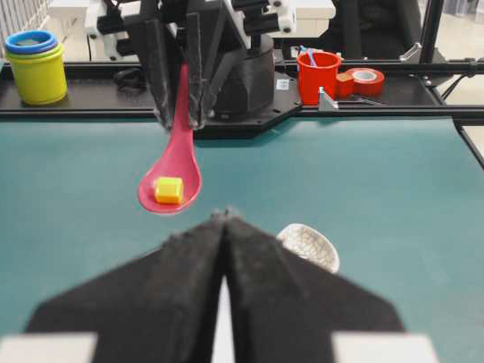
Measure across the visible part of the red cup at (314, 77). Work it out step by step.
True size ≈ 5.5 cm
Edges: (297, 77), (336, 77)
Size in pixels = 336 - 297 = 39 px
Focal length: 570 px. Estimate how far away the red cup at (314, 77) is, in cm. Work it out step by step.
Distance = focal length * true size / size in pixels = 570 * 5.5 / 39 = 80.4 cm
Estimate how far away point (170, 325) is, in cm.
6.1
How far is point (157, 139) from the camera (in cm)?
75.7
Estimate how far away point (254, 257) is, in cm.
8.6
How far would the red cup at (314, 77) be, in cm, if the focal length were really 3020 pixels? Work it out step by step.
Distance = focal length * true size / size in pixels = 3020 * 5.5 / 39 = 425.9 cm
